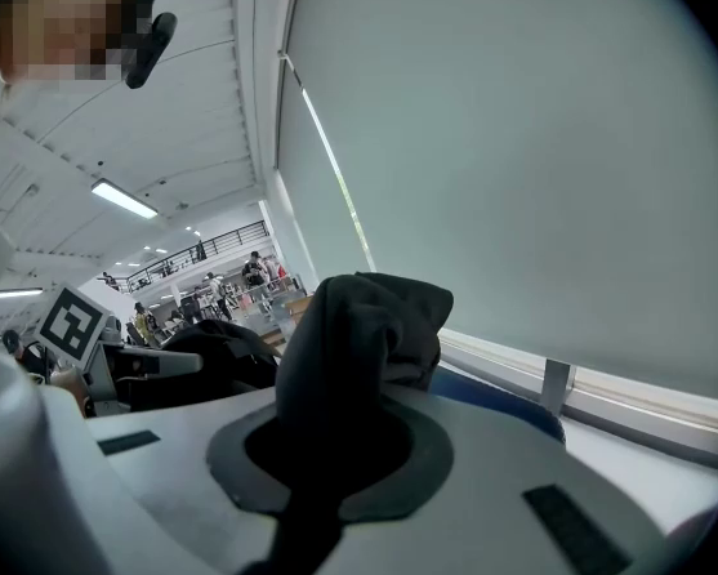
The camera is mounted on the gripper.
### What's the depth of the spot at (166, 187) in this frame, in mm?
Roughly 1715 millimeters from the viewpoint.

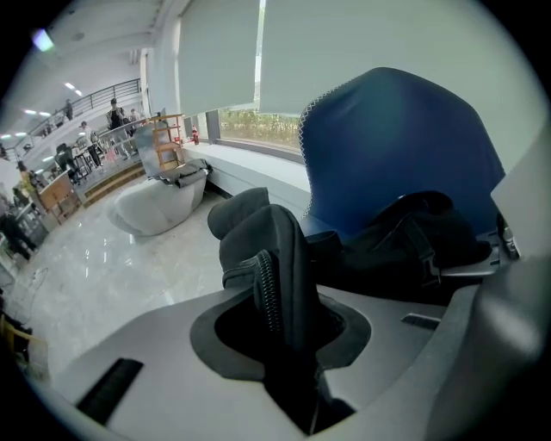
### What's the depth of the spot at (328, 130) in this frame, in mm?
Roughly 201 millimeters from the viewpoint.

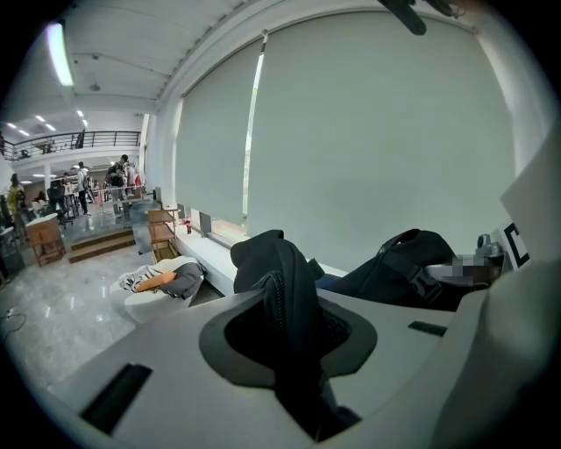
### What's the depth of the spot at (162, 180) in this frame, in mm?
Roughly 1638 millimeters from the viewpoint.

